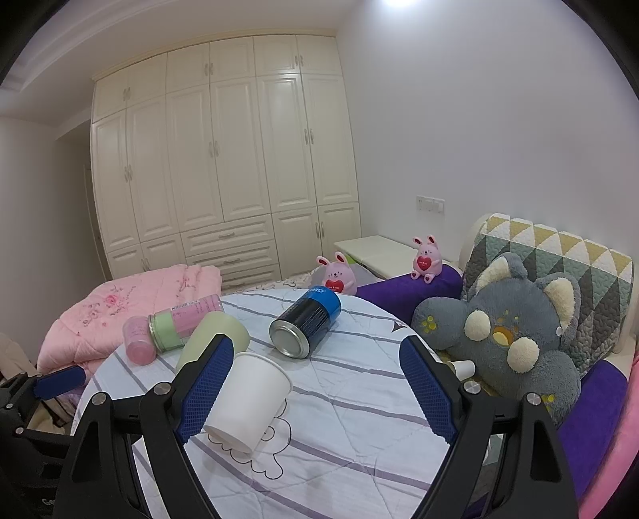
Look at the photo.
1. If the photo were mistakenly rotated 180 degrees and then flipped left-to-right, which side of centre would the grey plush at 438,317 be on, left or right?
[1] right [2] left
1
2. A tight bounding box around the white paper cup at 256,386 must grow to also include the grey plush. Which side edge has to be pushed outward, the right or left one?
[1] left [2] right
2
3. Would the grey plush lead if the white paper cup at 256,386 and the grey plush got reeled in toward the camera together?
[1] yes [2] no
2
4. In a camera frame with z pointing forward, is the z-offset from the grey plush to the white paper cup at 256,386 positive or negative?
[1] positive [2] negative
2
